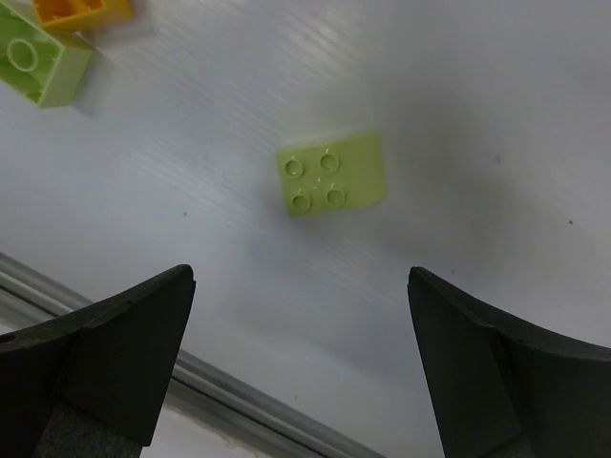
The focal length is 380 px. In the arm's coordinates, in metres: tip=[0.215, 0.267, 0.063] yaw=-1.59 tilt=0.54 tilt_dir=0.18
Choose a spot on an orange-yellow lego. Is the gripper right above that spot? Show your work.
Orange-yellow lego: at (60, 14)
Spot straight below the gripper: (315, 227)
Gap right in the picture ≈ -0.107 m
Gap up in the picture ≈ 0.099 m
Picture right, in the arm's axes = (cos(yaw), sin(yaw)) = (cos(-1.59), sin(-1.59)) = (-0.019, -1.000)
Picture up, in the arm's axes = (-sin(yaw), cos(yaw)) = (1.000, -0.019)
Move = gap right · picture right + gap up · picture up = -0.107 · (-0.019, -1.000) + 0.099 · (1.000, -0.019) = (0.101, 0.105) m
Goal = tip + move = (0.215, 0.267) + (0.101, 0.105) = (0.316, 0.372) m
Length of the move = √(0.101² + 0.105²) = 0.146 m
Lined up (within 0.02 m)? 0.146 ≥ 0.02, so no
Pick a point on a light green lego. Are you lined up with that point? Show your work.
Light green lego: at (336, 176)
Spot straight below the gripper: (315, 227)
Gap right in the picture ≈ 0.011 m
Gap up in the picture ≈ 0.031 m
Picture right, in the arm's axes = (cos(yaw), sin(yaw)) = (cos(-1.59), sin(-1.59)) = (-0.019, -1.000)
Picture up, in the arm's axes = (-sin(yaw), cos(yaw)) = (1.000, -0.019)
Move = gap right · picture right + gap up · picture up = 0.011 · (-0.019, -1.000) + 0.031 · (1.000, -0.019) = (0.031, -0.012) m
Goal = tip + move = (0.215, 0.267) + (0.031, -0.012) = (0.246, 0.255) m
Length of the move = √(0.031² + (-0.012)²) = 0.033 m
Lined up (within 0.02 m)? 0.033 ≥ 0.02, so no
